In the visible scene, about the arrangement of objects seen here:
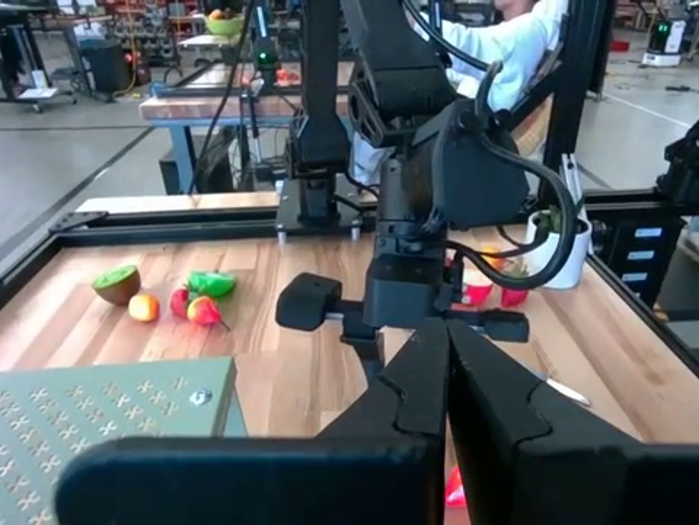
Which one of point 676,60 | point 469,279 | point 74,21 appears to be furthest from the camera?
point 74,21

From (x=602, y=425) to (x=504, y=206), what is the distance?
9.20 inches

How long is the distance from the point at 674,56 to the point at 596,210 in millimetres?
5421

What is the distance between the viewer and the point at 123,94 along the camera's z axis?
557.9cm

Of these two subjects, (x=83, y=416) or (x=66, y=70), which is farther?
(x=66, y=70)

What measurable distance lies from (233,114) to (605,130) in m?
3.384

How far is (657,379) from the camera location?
41.8 cm

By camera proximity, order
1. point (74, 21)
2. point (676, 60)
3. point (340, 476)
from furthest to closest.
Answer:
point (74, 21)
point (676, 60)
point (340, 476)

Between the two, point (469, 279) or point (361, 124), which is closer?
point (361, 124)

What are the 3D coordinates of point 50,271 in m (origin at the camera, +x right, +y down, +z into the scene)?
(-0.387, 0.013, 0.653)

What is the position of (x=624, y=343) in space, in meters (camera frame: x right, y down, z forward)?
(0.290, 0.085, 0.467)

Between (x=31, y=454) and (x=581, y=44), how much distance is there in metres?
0.685

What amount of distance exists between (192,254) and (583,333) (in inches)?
20.25

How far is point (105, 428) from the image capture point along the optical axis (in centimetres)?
21.6

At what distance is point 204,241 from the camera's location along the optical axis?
71.5cm

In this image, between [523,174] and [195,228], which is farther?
[195,228]

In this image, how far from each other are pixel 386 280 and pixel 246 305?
305 millimetres

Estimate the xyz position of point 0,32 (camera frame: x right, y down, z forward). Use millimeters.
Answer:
(-3374, -2235, 4960)

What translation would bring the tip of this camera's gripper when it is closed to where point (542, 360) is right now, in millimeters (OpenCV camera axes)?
(172, 79, 346)

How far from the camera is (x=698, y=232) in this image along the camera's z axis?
241.3 centimetres

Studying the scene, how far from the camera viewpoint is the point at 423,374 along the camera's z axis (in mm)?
76

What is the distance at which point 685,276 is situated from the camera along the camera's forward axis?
214.5 cm

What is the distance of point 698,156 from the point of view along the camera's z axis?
2.237ft

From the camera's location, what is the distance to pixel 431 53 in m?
0.355

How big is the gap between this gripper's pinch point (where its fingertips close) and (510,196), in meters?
0.196

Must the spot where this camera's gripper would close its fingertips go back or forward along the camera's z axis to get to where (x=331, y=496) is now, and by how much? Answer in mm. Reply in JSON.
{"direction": "back", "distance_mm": 72}

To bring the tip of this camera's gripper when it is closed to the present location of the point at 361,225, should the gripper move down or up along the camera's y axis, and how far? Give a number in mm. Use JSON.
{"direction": "up", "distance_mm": 75}
